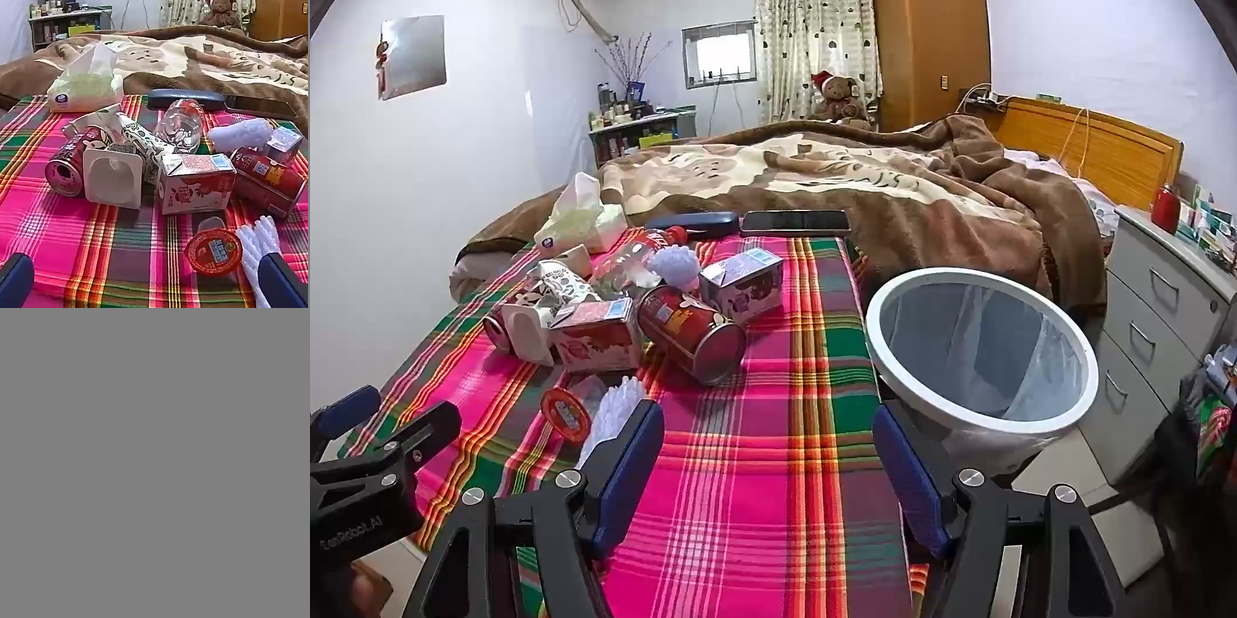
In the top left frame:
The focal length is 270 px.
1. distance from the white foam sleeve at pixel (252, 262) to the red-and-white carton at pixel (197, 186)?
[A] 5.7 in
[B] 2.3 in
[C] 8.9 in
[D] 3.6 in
[D]
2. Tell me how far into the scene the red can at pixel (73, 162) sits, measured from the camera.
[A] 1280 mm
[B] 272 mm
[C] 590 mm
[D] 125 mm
[B]
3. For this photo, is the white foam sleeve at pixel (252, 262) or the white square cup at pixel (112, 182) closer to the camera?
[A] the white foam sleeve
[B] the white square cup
[A]
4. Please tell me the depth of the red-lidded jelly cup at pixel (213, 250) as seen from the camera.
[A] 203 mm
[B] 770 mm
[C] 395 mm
[A]
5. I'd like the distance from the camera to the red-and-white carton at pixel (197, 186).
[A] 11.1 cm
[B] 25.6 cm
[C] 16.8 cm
[B]
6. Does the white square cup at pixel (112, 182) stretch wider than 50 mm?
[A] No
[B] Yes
[B]
